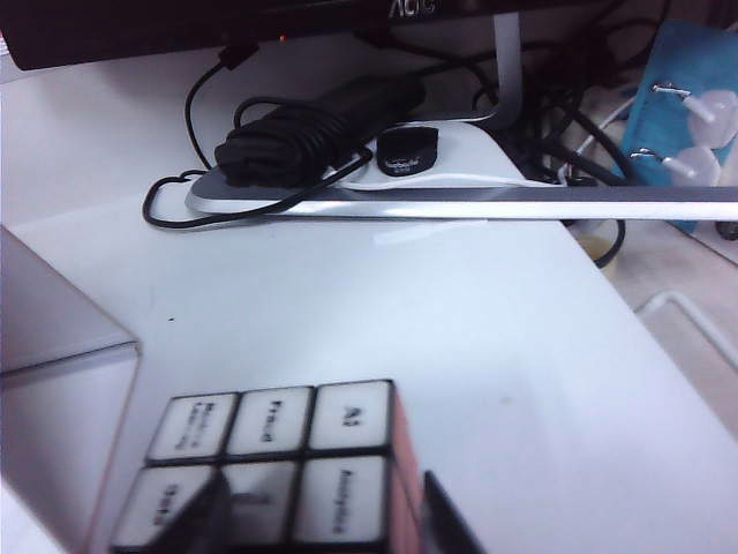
(1) If the hand keeps moving straight where it points, how far until the fingertips are level with the black monitor at pixel (47, 34) (centimetres)? Just the number.
Solution: 29.0
(2) Relative to the gripper, how far over to the left or right is the black monitor at pixel (47, 34) (centimetres)? Just the number. Positive means right.
Solution: -20.1
(3) Vertical offset of the black monitor at pixel (47, 34) w.r.t. gripper axis, gripper frame. Use centimetres. Just the number. Positive means down.
Solution: -3.9
